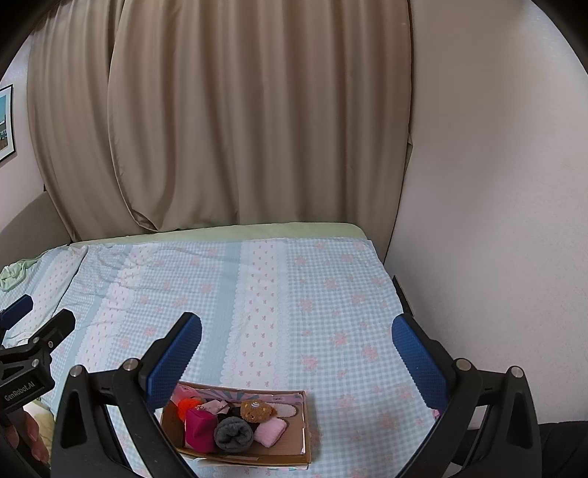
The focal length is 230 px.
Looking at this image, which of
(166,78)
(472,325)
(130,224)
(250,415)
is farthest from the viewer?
(130,224)

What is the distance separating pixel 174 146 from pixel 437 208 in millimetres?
1097

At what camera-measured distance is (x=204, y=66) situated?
65.0 centimetres

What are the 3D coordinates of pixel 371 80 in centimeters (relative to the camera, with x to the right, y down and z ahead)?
(32.3, -66.8, 73.4)

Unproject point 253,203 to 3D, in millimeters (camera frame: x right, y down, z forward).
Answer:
(-187, -167, 1035)

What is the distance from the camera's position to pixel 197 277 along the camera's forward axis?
0.767 metres

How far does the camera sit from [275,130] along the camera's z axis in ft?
2.858

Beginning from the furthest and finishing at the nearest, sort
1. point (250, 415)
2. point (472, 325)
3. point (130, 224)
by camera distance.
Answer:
point (130, 224), point (472, 325), point (250, 415)

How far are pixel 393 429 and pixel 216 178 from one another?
1.085 m

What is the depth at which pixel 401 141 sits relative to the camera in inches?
34.16

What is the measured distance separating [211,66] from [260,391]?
42.54 inches

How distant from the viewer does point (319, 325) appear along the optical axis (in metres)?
0.613

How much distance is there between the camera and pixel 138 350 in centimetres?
50.7

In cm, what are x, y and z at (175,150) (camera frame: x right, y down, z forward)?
(-51.6, -39.0, 83.7)

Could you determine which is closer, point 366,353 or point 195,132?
point 366,353

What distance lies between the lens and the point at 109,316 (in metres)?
0.588

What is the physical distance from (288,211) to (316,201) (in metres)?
0.148

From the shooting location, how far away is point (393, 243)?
1095 mm

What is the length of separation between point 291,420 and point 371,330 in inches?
13.18

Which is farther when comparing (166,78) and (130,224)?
(130,224)

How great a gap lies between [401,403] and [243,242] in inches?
31.67

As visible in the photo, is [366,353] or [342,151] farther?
[342,151]

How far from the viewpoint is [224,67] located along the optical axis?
2.254ft
